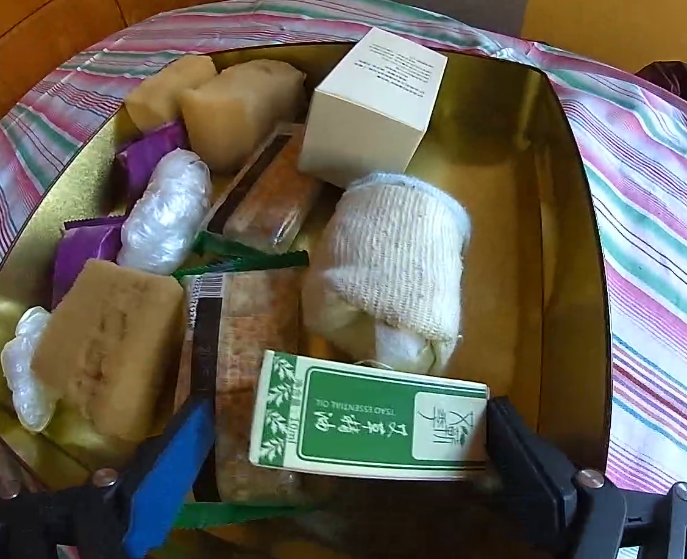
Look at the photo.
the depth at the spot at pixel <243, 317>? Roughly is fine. Roughly 14 cm from the viewpoint.
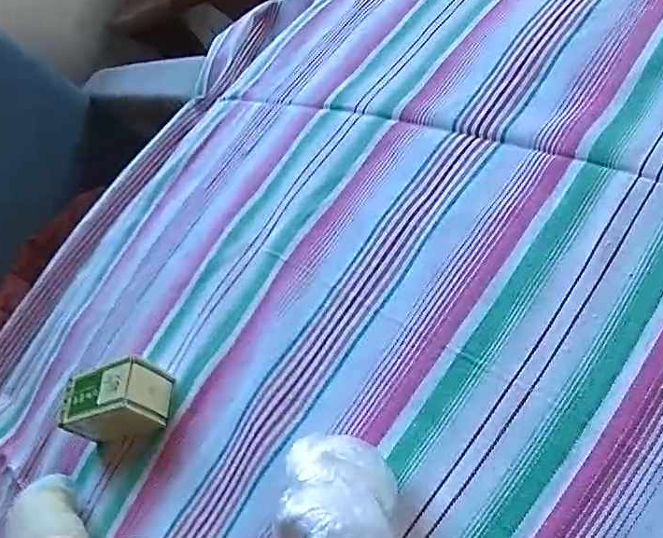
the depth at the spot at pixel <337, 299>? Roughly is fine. Roughly 26 cm from the viewpoint.
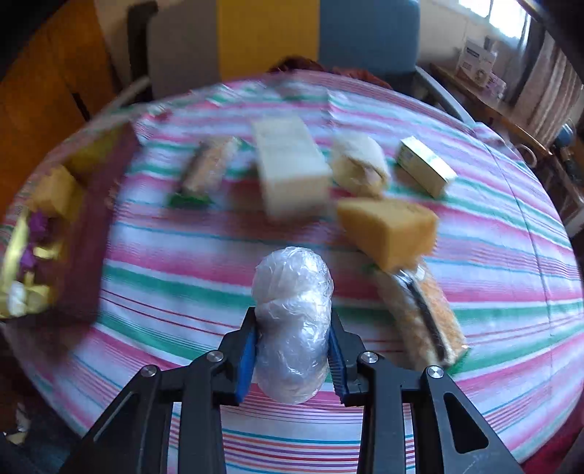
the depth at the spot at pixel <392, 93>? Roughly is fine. Roughly 32 cm from the viewpoint.
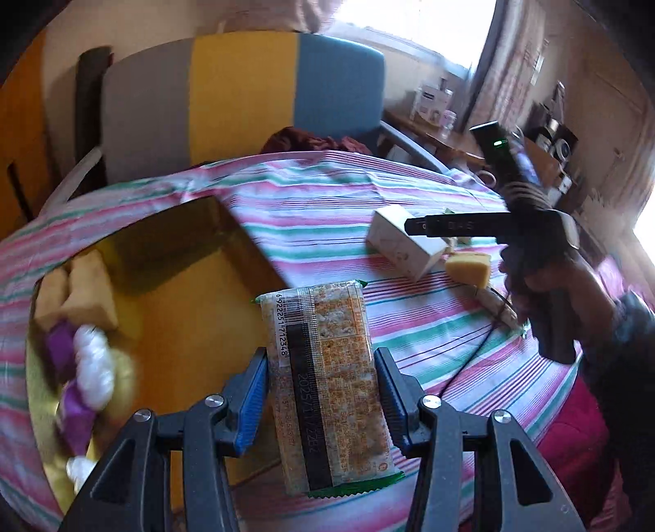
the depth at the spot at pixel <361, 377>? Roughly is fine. Roughly 11 cm from the viewpoint.
